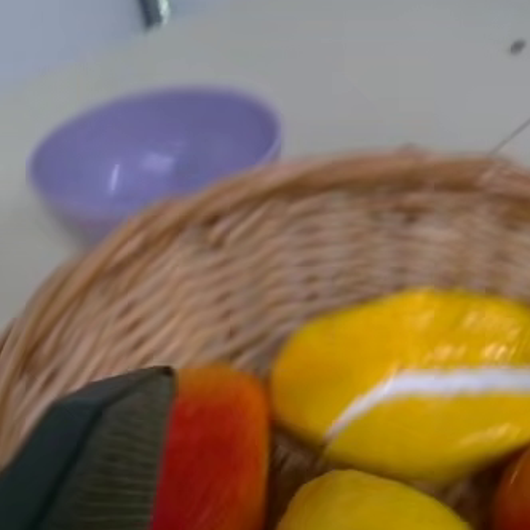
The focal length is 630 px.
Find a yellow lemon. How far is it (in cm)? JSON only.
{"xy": [419, 383], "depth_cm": 19.4}
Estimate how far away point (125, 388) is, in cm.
8.5
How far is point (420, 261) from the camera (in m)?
0.219
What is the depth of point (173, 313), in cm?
21.4
